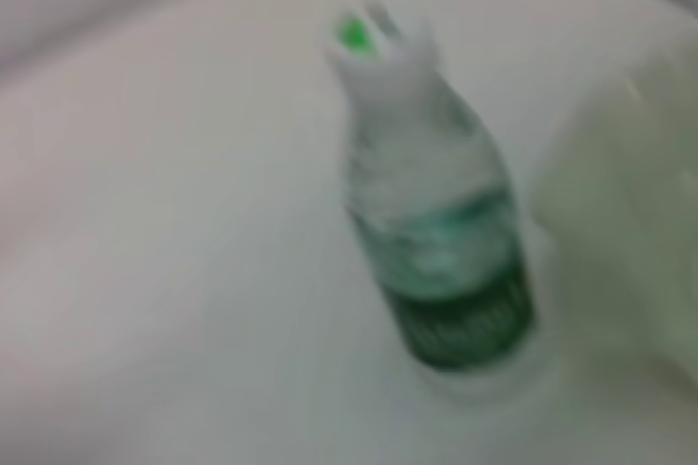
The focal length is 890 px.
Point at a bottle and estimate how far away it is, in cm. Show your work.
Position in the image: (430, 193)
Opposite edges: (357, 230), (505, 168)
Size in the image = √((505 − 357)² + (230 − 168)²) = 160 px
True size ≈ 5.7 cm
Depth = focal length × true size / size in the image = 890 × 5.7 / 160 = 31.7 cm
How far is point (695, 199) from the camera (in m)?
0.43
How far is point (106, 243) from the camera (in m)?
0.51
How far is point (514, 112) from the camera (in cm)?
50.8
